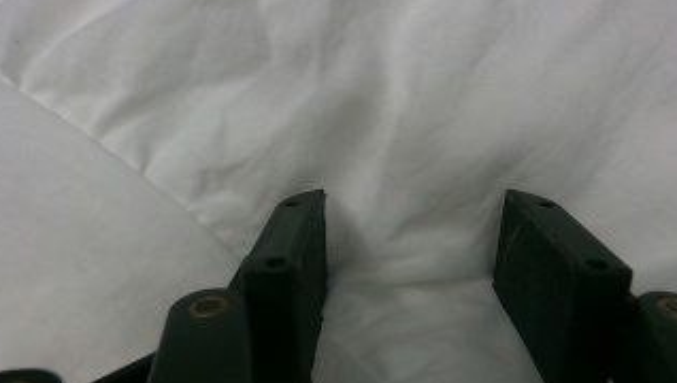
How much distance separates the camera from pixel <426, 205>, in centimeters? Somewhere near 13.2 cm.
I need to know: is pixel <194, 69> nearer the camera than pixel <633, 194> is? no
Distance of pixel <601, 215> from the lens, in centimeters? It's 11.9 cm away.
What distance is pixel <173, 26> from the camera at, in centimeters? The camera is 16.5 cm from pixel <173, 26>.
From where this photo was taken, how far away is pixel <3, 92>, in centimeters? Its depth is about 18.5 cm.
